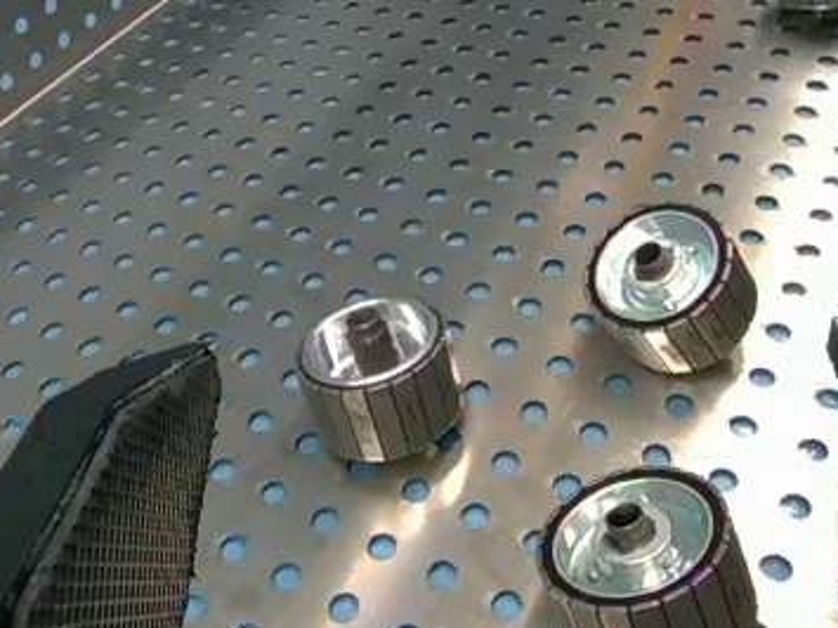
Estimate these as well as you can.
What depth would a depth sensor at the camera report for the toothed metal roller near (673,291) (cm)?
21.1

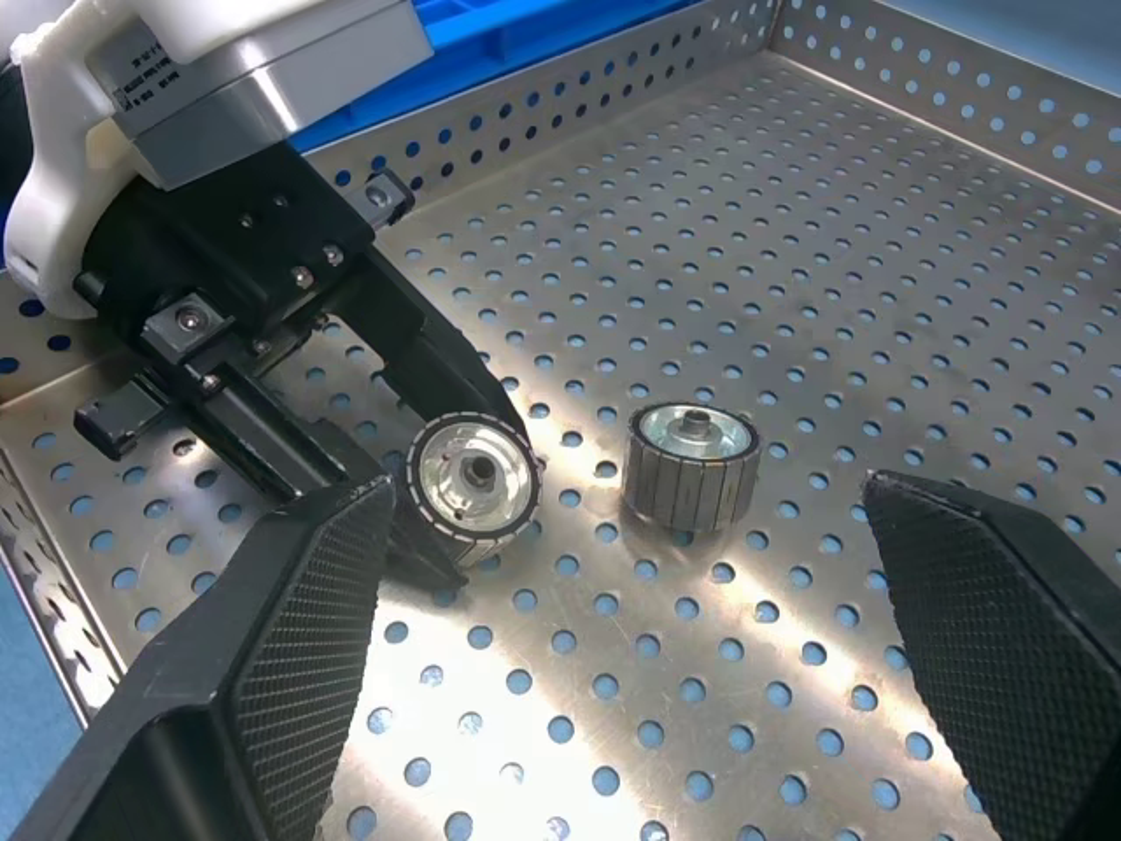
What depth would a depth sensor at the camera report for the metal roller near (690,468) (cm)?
18.2

